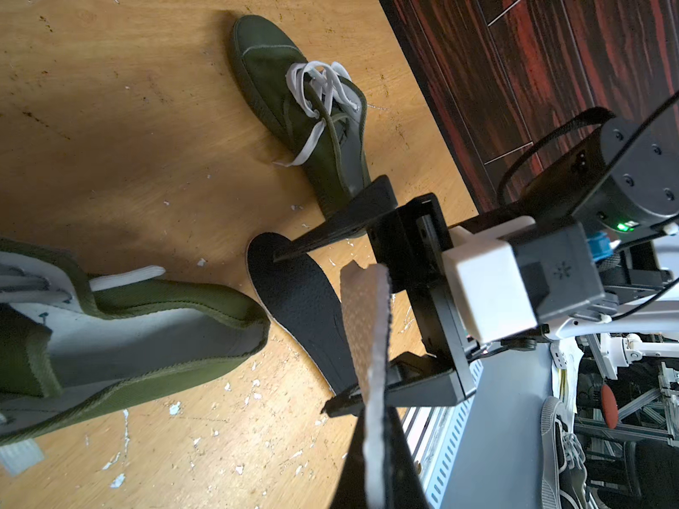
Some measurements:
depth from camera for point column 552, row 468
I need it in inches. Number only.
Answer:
23.5
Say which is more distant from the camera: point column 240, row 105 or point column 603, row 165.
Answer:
point column 240, row 105
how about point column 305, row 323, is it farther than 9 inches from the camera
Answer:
Yes
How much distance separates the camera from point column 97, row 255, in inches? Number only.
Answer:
9.6
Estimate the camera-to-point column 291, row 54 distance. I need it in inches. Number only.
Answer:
13.5
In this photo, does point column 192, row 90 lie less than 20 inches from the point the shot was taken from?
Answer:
Yes
